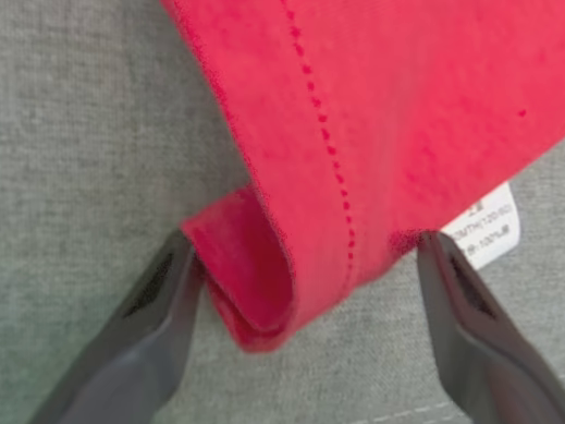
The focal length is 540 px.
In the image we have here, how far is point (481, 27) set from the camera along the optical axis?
11.7 centimetres

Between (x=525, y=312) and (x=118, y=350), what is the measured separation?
0.113 m

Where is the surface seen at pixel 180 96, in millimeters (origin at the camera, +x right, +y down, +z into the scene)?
(-18, -21, 97)

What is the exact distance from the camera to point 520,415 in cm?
6.7

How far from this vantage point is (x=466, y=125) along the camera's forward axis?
0.115m

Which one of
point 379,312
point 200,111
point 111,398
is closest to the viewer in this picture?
point 111,398

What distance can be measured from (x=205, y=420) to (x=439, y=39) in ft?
0.294

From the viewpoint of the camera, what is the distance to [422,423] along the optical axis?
128 millimetres

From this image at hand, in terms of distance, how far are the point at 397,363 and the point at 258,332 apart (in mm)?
44

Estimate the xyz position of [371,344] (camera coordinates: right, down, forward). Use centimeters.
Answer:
(2.0, 3.0, 11.9)

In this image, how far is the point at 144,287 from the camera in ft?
0.287

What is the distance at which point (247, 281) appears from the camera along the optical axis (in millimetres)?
94

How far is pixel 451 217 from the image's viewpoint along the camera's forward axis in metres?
0.115

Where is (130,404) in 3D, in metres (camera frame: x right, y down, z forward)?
(-0.021, 0.026, 0.072)

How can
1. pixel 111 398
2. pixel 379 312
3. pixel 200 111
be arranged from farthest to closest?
pixel 379 312 → pixel 200 111 → pixel 111 398

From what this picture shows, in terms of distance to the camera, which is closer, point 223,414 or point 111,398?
point 111,398

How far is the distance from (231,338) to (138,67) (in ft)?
0.175

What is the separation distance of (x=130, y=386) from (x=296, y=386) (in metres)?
0.047

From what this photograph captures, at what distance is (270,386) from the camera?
0.354 feet

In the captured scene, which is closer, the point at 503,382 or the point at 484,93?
the point at 503,382

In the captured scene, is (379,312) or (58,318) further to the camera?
(379,312)

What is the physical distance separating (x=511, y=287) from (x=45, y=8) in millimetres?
124

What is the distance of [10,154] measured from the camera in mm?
86
